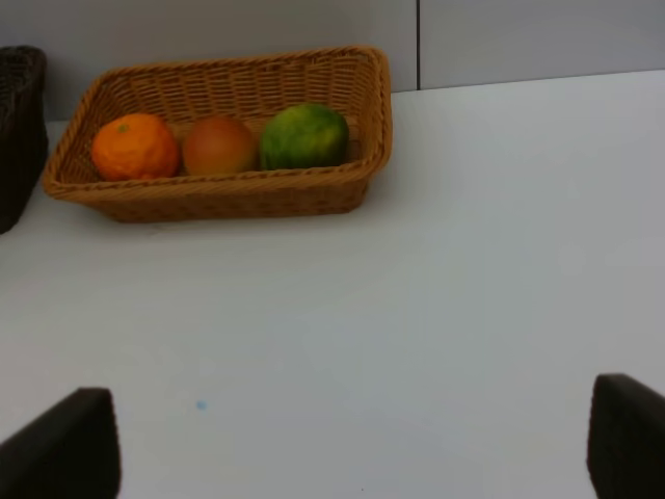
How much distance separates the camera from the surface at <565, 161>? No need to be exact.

approx. 55 centimeters

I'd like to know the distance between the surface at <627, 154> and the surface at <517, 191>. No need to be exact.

approx. 10 centimeters

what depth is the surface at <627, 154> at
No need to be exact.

approx. 55 centimeters

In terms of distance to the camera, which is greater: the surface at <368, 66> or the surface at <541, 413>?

the surface at <368, 66>

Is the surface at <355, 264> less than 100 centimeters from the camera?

yes

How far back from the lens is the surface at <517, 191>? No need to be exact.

approx. 54 centimeters

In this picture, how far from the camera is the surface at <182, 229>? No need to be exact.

approx. 56 centimeters

